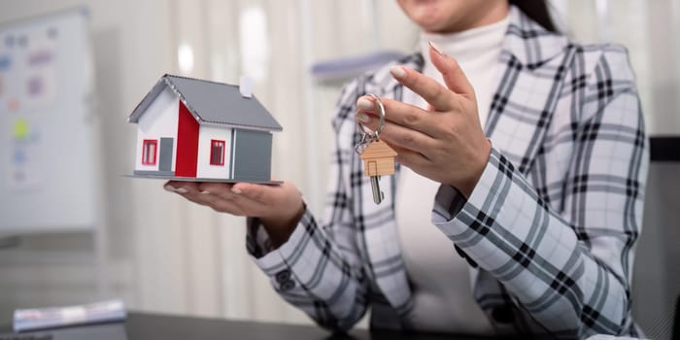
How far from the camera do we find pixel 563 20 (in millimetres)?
1328

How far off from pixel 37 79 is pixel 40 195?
1.37 ft

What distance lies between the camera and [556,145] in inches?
35.3

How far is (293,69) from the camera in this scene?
1.84 metres

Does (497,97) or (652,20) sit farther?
(652,20)

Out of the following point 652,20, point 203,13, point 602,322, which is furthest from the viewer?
point 203,13

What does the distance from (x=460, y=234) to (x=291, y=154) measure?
1228 mm

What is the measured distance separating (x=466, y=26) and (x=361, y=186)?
0.31m

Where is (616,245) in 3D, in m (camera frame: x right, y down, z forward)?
(0.36, 0.10, 0.83)

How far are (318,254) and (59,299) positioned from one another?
194cm

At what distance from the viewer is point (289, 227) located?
2.85 feet

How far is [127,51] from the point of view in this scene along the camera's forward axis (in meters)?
2.26

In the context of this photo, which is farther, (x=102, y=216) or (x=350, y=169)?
(x=102, y=216)

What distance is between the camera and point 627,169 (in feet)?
2.77

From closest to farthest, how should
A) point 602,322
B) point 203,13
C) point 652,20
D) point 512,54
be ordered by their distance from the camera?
point 602,322
point 512,54
point 652,20
point 203,13

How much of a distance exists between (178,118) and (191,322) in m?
0.45

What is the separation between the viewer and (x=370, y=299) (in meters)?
1.07

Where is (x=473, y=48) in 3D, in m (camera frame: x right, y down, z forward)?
(0.21, -0.19, 1.02)

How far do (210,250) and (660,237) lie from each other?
4.65ft

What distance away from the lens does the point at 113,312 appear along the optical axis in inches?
42.2

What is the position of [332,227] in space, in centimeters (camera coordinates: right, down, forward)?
(-1, 10, 108)

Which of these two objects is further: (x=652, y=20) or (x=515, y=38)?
(x=652, y=20)

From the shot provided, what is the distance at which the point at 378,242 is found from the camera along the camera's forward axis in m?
0.99
